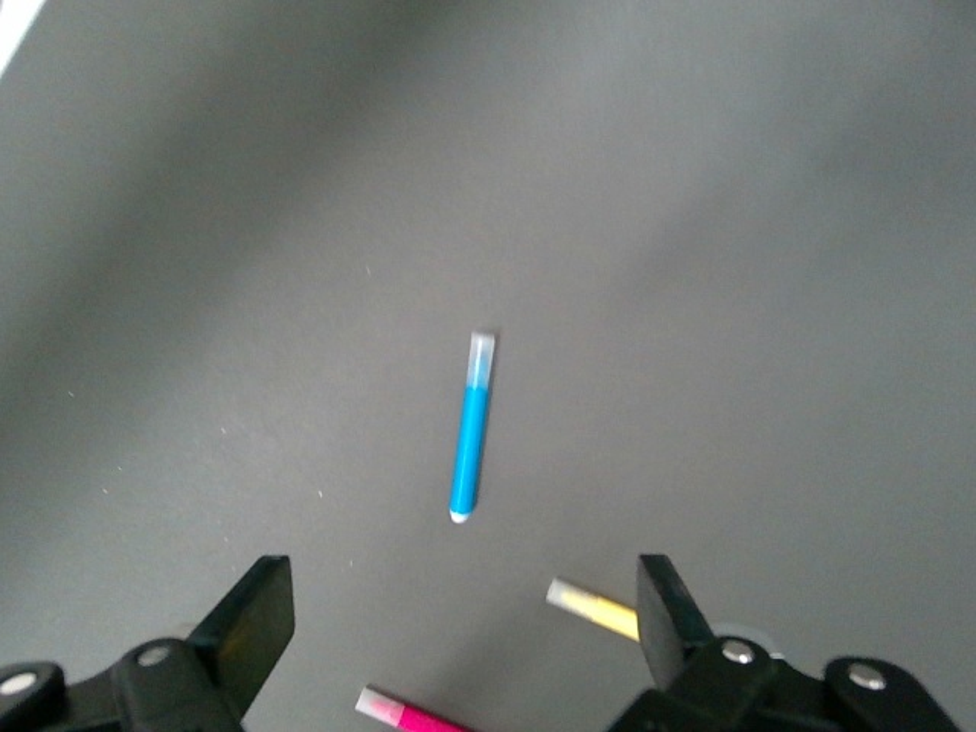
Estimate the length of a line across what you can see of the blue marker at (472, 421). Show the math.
Physical span ~ 13.6 cm
Edges: (460, 522), (484, 335)
Span in pixels = sqrt((484 - 460)**2 + (522 - 335)**2) = 189 px
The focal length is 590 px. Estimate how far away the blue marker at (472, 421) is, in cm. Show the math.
Distance from the camera = focal length * physical span / span in pixels = 590 * 13.6 / 189 = 42.5 cm
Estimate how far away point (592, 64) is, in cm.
36.1
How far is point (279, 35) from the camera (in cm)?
36.7
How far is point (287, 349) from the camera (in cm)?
40.8
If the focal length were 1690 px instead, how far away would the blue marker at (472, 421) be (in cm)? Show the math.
Distance from the camera = focal length * physical span / span in pixels = 1690 * 13.6 / 189 = 121.6 cm
